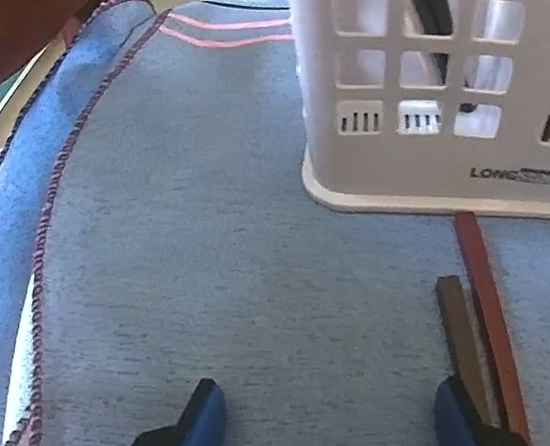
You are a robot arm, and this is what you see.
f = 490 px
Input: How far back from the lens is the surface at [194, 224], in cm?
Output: approx. 15.5cm
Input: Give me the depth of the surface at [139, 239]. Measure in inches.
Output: approx. 6.0in
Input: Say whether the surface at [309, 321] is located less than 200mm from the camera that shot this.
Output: yep
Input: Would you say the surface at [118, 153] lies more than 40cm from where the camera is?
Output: nope
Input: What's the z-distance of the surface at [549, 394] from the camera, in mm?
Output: approx. 109mm
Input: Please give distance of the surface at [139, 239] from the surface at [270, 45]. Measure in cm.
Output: approx. 12.0cm
